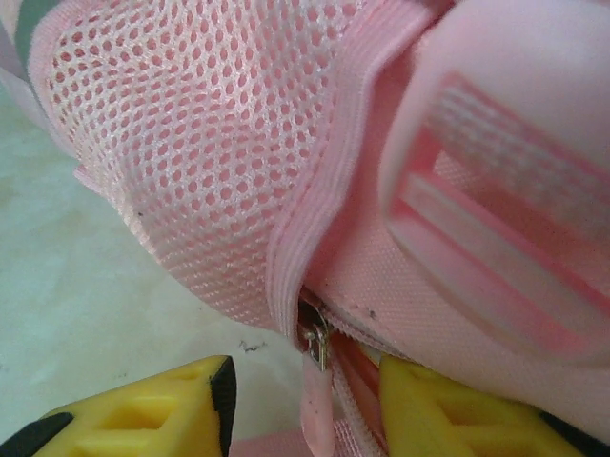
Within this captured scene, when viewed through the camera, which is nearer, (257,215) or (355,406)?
(257,215)

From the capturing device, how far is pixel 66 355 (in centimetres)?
12.5

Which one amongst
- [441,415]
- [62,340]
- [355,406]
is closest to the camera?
[441,415]

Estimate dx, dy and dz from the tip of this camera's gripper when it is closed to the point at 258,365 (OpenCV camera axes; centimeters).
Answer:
(-1.6, 1.0, 3.4)

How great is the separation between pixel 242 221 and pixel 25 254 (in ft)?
0.430

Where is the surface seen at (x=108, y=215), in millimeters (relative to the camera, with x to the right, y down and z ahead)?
(-90, -8, 171)

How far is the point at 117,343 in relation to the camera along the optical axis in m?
0.129

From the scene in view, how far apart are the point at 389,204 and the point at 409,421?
0.040 m

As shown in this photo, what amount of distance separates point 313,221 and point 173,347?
0.088m

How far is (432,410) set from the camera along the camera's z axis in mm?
65

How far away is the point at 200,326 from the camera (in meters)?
0.136

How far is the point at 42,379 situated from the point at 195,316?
5.1 cm

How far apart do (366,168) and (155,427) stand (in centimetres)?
6.4

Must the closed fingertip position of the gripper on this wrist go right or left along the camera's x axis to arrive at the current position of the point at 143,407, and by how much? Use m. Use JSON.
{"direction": "left", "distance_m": 0.032}

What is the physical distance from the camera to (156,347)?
0.424 ft

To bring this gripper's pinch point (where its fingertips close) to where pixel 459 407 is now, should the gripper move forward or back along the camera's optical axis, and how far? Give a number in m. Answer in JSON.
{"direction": "back", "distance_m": 0.023}

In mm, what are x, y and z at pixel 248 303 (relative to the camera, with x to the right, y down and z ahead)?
(-13, 16, 83)

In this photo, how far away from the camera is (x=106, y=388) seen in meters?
0.119

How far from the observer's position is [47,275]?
0.147 meters

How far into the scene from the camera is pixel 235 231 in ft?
0.244

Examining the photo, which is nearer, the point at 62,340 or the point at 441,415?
the point at 441,415

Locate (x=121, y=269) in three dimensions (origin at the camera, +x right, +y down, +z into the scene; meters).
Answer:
(-0.074, 0.015, 0.151)

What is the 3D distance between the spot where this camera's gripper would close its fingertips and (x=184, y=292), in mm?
71

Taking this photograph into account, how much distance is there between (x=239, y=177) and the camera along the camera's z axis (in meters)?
0.073

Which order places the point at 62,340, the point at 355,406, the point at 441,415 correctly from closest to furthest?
the point at 441,415 < the point at 355,406 < the point at 62,340

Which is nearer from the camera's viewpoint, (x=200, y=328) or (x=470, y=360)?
(x=470, y=360)

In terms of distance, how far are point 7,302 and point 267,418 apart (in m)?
0.106
